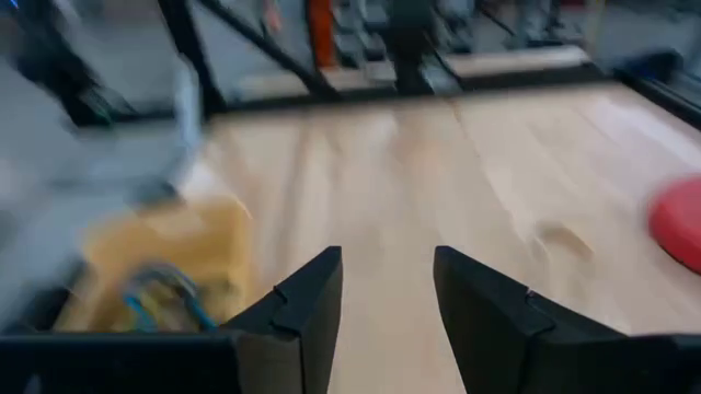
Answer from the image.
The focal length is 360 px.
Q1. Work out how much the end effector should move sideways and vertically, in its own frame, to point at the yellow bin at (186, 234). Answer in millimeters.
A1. Left: 167 mm, down: 92 mm.

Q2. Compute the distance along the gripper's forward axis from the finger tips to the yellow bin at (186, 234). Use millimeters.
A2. 202 mm.

